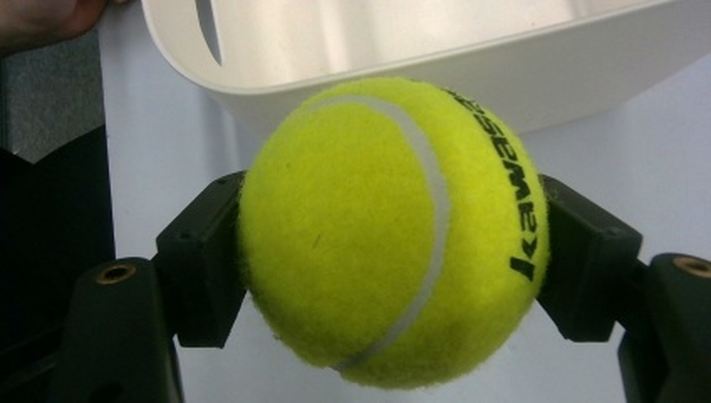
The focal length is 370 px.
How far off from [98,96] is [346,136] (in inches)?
49.43

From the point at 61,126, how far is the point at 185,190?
1.080 metres

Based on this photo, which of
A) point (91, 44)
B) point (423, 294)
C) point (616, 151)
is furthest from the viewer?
point (91, 44)

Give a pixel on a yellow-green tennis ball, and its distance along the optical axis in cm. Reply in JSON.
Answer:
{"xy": [394, 230], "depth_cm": 6.6}

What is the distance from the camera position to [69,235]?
0.351 m

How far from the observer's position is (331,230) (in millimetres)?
69

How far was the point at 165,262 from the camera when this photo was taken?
7.2cm

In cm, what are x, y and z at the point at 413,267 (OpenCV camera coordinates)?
(1.1, 1.2, 6.5)

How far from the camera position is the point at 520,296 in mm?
70

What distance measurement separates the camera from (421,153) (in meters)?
0.067

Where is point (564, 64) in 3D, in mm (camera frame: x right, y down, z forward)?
(75, -49, 129)

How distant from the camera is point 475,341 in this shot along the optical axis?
0.222ft

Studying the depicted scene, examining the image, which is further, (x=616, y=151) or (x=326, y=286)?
(x=616, y=151)

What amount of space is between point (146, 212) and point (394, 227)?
0.246m

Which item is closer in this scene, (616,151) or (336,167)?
(336,167)

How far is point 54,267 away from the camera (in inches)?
13.53

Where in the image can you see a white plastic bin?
(420, 51)

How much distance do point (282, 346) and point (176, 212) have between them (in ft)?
0.388

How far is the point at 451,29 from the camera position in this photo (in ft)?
0.846
